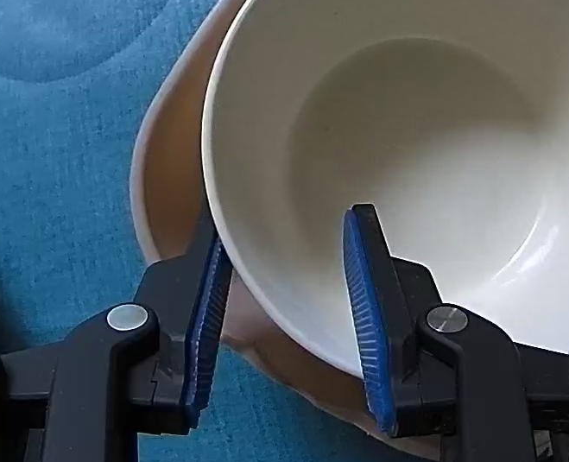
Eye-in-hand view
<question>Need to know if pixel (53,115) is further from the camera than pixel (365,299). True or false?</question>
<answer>true</answer>
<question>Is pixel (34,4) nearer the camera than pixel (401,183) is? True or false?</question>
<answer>false</answer>
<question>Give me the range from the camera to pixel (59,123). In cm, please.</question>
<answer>20.8 cm</answer>
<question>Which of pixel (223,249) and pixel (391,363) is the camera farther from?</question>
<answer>pixel (223,249)</answer>
